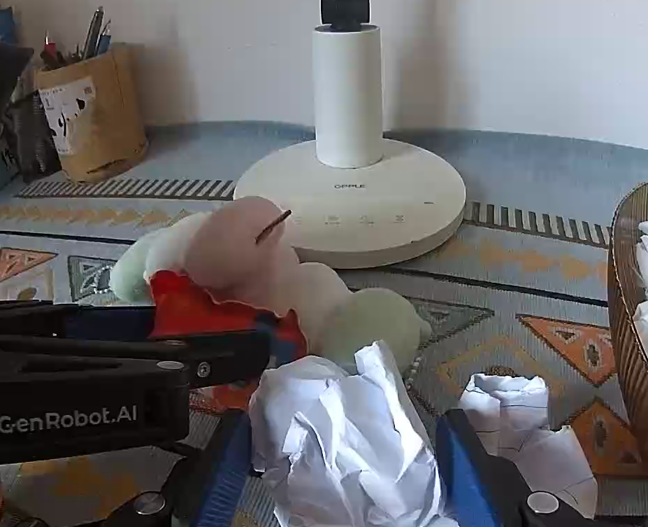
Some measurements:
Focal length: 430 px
Tell me the distance from the viewpoint to the surface at column 442, row 463. Spell it out.
ten centimetres
Measure how much further back the surface at column 622, row 122 is relative to the surface at column 570, row 390. Spell it out.
thirteen centimetres
Does the gap between the lens and the surface at column 335, row 460 exceed 6.7 centimetres?
yes
Need depth of the surface at column 269, row 230 from the camera. Spell it out.
nineteen centimetres
Camera distance of the surface at column 612, row 475? Spell it out.
fourteen centimetres
Find the depth of the surface at column 353, row 313. Spell it out.
eighteen centimetres
